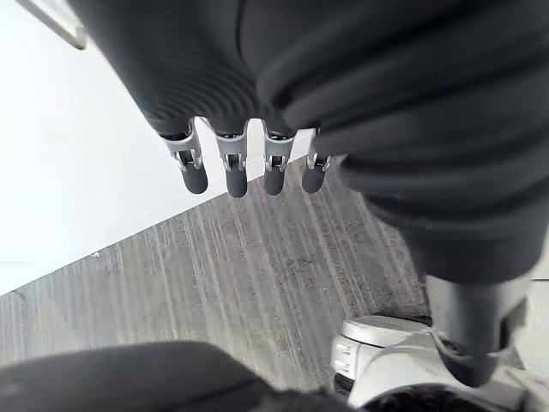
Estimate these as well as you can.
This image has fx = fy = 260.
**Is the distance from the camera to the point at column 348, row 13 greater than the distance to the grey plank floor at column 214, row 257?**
no

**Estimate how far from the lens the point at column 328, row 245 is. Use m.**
roughly 0.626m

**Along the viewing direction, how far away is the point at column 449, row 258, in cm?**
roughly 7.8cm

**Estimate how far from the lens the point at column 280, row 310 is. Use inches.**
roughly 24.9in

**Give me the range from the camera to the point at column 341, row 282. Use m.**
roughly 0.603m

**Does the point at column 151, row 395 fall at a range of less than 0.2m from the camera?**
yes

